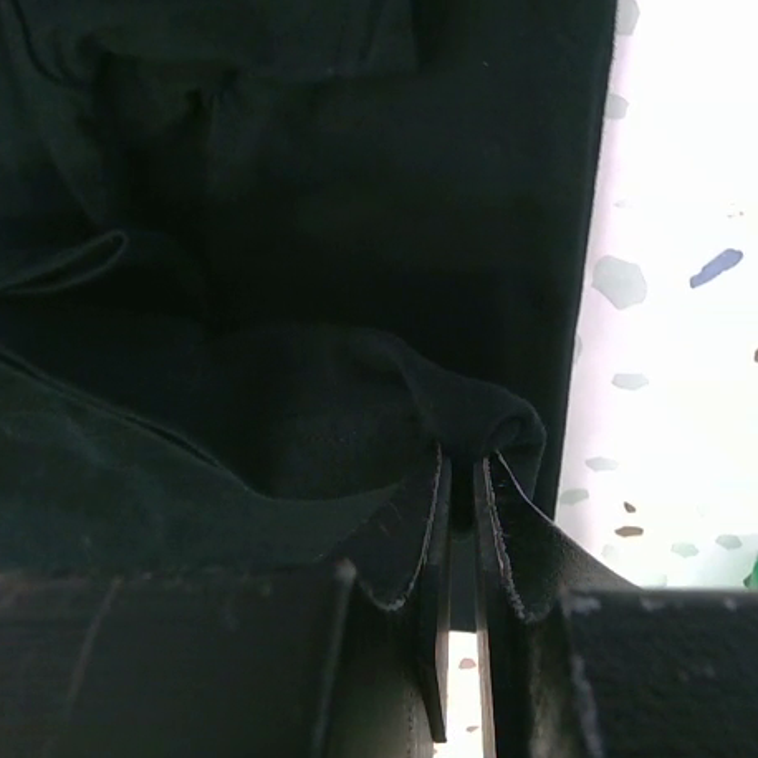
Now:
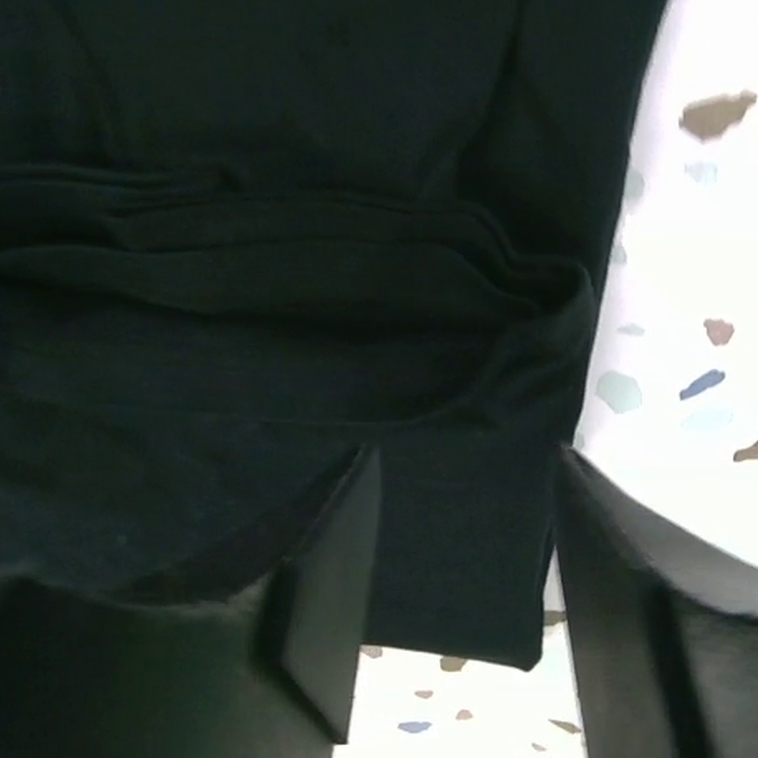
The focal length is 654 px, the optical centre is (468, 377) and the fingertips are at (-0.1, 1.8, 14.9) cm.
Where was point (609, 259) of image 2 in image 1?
[605, 110]
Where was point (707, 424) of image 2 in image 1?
[724, 315]
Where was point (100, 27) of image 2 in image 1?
out of view
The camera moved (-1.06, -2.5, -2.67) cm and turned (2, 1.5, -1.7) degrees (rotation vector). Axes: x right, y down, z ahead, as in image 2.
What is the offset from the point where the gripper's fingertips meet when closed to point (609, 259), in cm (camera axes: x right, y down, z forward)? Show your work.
Same point in image 1: (605, 110)
Lens distortion: small
Corrected for the turn = (605, 110) rotated by (-2, -1.5, 1.7) degrees = (593, 141)
Disparity in y = 141 - 259 = -118 px
Pixels from centre = 141 - 377 = -236 px
Depth = (focal length * move down - pixels from centre * move ahead) / disparity = (654 * (-2.5) - (-236) * (-2.67)) / (-118) = (-1635 - 630.12) / (-118) = -2265.12 / (-118) = 19.2 cm
Right of the camera = (x - centre x) * depth / focal length = (609 - 468) * 19.2 / 654 = 4.1 cm
Down from the camera = (y - centre y) * depth / focal length = (259 - 377) * 19.2 / 654 = -3.5 cm
Offset = (right, down, depth) - fingertips = (4.1, -3.5, 19.2) - (-0.1, 1.8, 14.9) = (4.2, -5.3, 4.3) cm
If I closed now, would that point be between the fingertips? no
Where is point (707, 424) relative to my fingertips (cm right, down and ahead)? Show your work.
Same point in image 1: (724, 315)
Lens distortion: small
Corrected for the turn = (724, 315) rotated by (-2, -1.5, 1.7) degrees = (705, 346)
Disparity in y = 346 - 424 = -78 px
Pixels from centre = 346 - 377 = -31 px
Depth = (focal length * move down - pixels from centre * move ahead) / disparity = (654 * (-2.5) - (-31) * (-2.67)) / (-78) = (-1635 - 82.77) / (-78) = -1717.77 / (-78) = 22.0 cm
Right of the camera = (x - centre x) * depth / focal length = (707 - 468) * 22.0 / 654 = 8.0 cm
Down from the camera = (y - centre y) * depth / focal length = (424 - 377) * 22.0 / 654 = 1.6 cm
Offset = (right, down, depth) - fingertips = (8.0, 1.6, 22.0) - (-0.1, 1.8, 14.9) = (8.1, -0.2, 7.1) cm
If I closed now, would that point be between the fingertips? no
